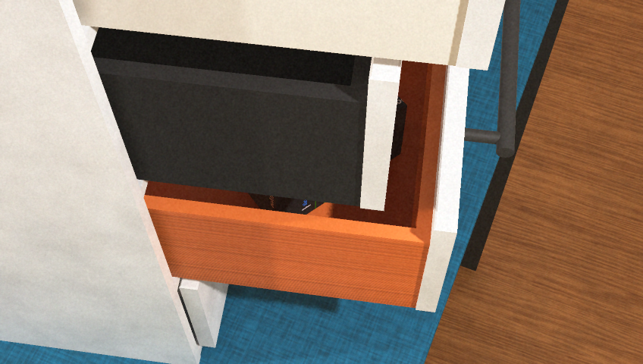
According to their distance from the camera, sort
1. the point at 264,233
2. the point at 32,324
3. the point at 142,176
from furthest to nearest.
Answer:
the point at 32,324
the point at 264,233
the point at 142,176

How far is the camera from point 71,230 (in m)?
0.49

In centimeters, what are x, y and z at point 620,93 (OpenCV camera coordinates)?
(61.2, -18.1, 184.8)

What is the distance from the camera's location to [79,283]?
1.832 ft

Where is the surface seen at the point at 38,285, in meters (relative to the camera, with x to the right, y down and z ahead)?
(-0.179, 0.066, 0.572)

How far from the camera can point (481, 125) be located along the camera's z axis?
2.559 ft

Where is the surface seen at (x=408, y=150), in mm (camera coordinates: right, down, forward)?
(59, -21, 611)

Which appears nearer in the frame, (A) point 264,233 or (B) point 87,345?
(A) point 264,233

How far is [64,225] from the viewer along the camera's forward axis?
488 mm

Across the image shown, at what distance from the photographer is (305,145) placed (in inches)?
16.21

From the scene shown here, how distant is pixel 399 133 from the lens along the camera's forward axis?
0.58 meters

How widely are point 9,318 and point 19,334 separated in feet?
0.11

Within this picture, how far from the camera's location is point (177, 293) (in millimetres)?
573

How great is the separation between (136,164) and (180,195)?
0.478 feet

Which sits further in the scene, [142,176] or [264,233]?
[264,233]

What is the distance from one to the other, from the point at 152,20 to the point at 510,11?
0.32m

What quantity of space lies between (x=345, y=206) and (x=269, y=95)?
218 mm

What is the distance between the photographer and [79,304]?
0.59 meters

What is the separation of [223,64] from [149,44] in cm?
4.4

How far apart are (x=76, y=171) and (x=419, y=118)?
0.27 m

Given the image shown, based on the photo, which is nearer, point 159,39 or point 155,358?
point 159,39

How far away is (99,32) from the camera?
50.8 cm

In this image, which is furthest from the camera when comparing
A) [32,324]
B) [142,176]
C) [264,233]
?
[32,324]
